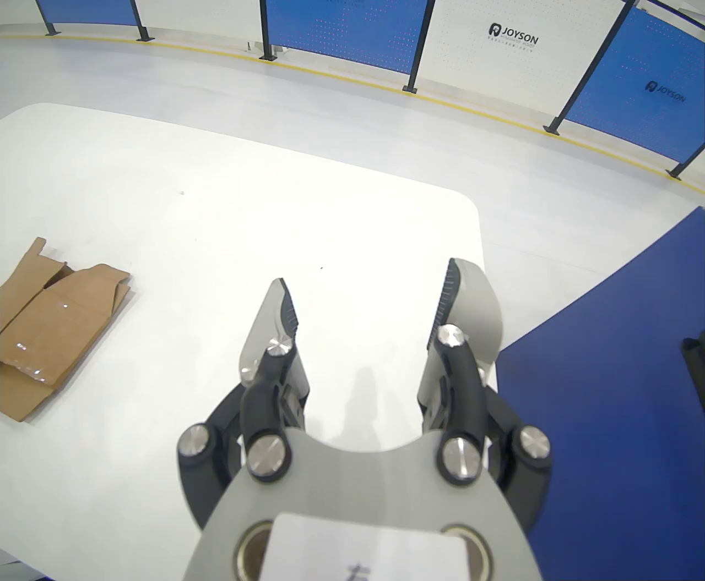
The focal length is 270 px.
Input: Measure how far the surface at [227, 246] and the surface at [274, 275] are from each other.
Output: Close to 3.2 inches.
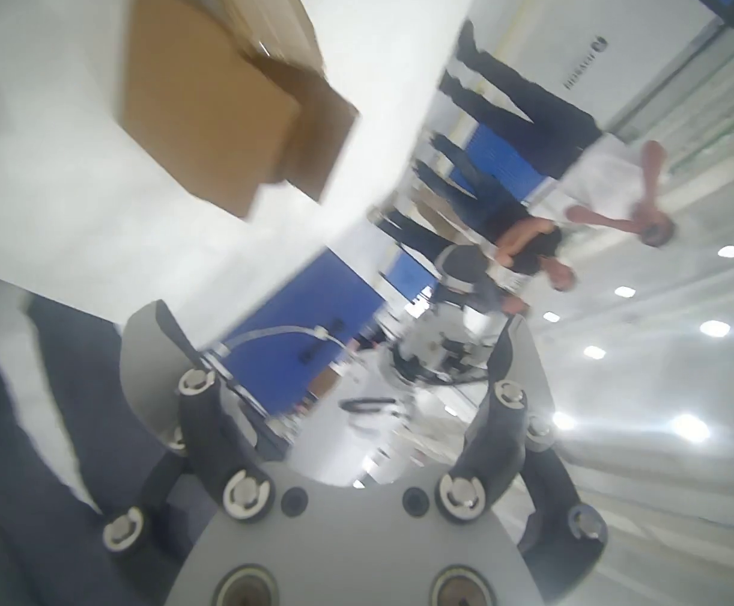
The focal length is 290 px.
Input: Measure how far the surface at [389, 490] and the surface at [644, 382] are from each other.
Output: Close to 229.9 inches.
